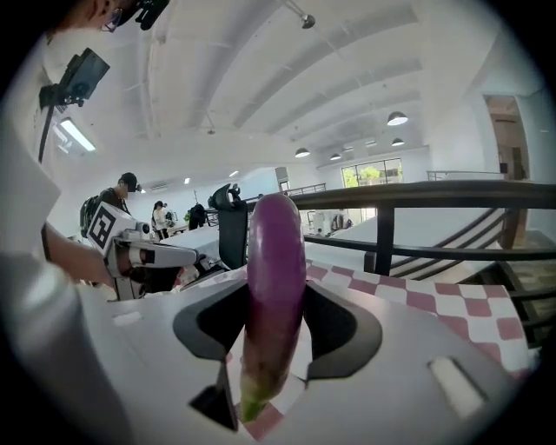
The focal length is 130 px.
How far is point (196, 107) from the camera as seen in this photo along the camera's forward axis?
2.42 meters

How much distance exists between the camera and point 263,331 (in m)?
0.08

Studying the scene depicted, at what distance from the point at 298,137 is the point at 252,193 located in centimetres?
321.8

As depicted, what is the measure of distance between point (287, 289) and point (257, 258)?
30 millimetres

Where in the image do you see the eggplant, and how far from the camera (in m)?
[275, 278], 0.084 m

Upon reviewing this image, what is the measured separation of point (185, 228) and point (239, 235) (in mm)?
2733

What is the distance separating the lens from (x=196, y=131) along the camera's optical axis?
3404 millimetres

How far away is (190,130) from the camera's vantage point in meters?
3.23

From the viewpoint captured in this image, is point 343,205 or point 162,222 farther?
point 162,222

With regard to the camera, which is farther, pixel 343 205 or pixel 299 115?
pixel 299 115

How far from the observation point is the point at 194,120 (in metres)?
2.85

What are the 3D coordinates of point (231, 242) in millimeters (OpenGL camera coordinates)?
(-326, -166, -892)

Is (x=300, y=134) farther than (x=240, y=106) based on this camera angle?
Yes

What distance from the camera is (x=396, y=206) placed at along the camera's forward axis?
34.3 centimetres

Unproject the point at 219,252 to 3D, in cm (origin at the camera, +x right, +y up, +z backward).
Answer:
(-52.5, -29.8, -110.9)

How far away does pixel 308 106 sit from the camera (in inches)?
130.14

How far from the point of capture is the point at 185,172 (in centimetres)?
417.8

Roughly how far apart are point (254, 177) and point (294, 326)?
6327mm
